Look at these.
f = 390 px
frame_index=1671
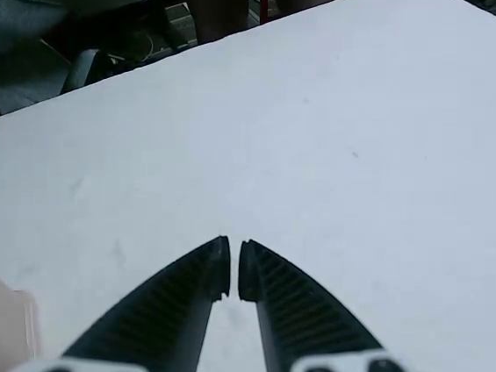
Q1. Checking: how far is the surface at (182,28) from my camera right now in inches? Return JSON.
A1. {"answer_in": 82}

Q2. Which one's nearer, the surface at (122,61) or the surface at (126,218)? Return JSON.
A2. {"answer": "surface at (126,218)"}

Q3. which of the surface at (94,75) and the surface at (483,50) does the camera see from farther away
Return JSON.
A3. {"answer": "surface at (94,75)"}

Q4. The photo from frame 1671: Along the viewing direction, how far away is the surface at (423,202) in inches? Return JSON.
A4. {"answer_in": 12}

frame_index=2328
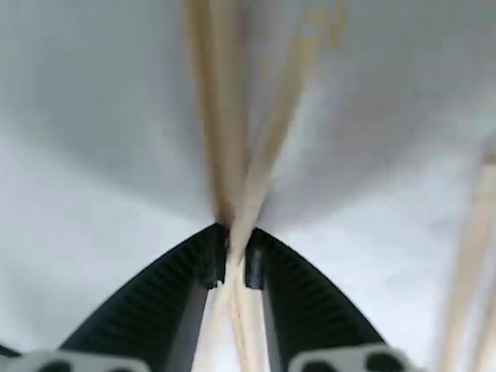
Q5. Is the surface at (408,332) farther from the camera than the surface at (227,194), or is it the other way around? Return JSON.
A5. {"answer": "surface at (408,332)"}

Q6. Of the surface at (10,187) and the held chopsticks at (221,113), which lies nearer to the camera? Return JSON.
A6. {"answer": "held chopsticks at (221,113)"}

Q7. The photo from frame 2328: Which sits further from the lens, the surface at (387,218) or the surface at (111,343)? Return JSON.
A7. {"answer": "surface at (387,218)"}

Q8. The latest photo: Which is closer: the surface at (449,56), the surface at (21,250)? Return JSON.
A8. {"answer": "surface at (449,56)"}

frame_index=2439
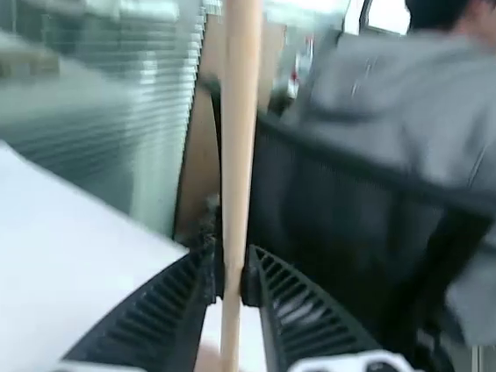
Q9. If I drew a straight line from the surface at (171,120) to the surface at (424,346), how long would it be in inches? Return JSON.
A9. {"answer_in": 32}

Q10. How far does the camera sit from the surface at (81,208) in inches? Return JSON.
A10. {"answer_in": 21}

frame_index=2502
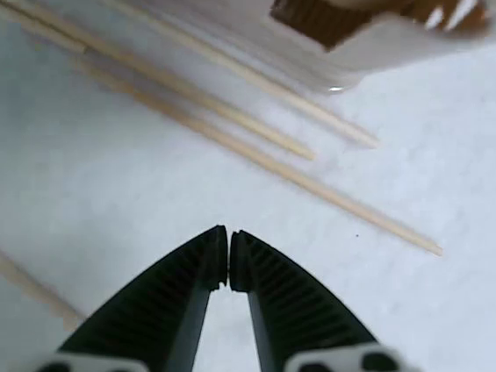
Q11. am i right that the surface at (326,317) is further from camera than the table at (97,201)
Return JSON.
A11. {"answer": false}

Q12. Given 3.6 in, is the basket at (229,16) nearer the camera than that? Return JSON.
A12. {"answer": false}

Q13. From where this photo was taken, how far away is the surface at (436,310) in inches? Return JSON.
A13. {"answer_in": 8}

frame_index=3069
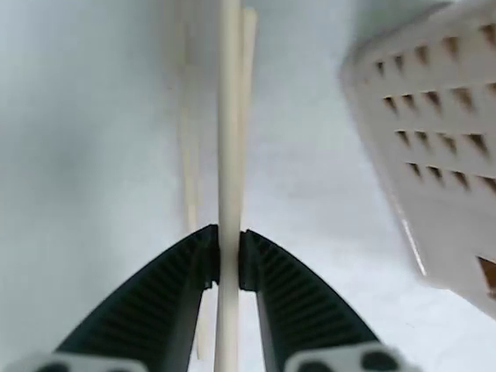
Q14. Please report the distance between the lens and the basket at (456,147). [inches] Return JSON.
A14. {"answer_in": 5}

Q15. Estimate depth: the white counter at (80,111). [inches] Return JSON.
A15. {"answer_in": 7}

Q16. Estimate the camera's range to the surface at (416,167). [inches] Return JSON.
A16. {"answer_in": 7}

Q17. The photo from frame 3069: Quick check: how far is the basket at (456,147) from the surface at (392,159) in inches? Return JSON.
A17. {"answer_in": 2}

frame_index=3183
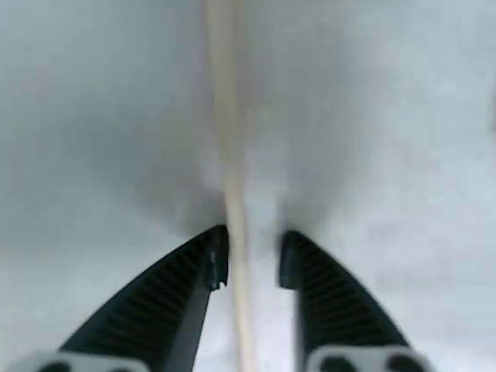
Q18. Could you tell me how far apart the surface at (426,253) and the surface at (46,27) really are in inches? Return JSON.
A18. {"answer_in": 5}

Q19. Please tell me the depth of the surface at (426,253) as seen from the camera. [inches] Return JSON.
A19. {"answer_in": 5}

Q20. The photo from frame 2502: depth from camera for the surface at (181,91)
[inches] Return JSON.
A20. {"answer_in": 7}

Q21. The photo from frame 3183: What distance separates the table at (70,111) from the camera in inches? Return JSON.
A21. {"answer_in": 4}

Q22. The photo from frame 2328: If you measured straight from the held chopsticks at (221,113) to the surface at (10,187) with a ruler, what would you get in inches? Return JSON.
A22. {"answer_in": 3}

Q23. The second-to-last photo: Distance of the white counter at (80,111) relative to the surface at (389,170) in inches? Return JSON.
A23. {"answer_in": 6}

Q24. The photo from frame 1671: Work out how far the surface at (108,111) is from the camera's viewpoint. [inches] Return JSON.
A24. {"answer_in": 16}

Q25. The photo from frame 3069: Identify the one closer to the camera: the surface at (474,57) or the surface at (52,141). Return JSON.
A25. {"answer": "surface at (474,57)"}

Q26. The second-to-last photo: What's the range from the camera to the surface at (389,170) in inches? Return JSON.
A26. {"answer_in": 8}

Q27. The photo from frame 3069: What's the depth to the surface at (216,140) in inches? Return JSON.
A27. {"answer_in": 8}

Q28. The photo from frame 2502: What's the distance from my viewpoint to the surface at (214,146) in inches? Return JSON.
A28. {"answer_in": 8}

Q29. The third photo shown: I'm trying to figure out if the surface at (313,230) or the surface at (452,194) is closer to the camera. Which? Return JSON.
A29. {"answer": "surface at (452,194)"}

